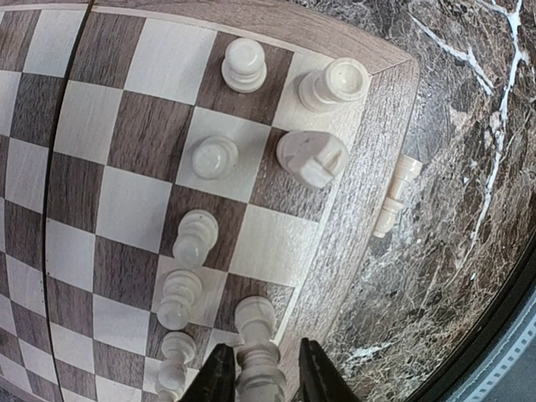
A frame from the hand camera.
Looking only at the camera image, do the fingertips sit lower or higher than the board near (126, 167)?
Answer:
lower
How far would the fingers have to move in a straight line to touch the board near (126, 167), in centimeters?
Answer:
~8.8 centimeters
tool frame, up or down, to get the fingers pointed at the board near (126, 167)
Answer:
up
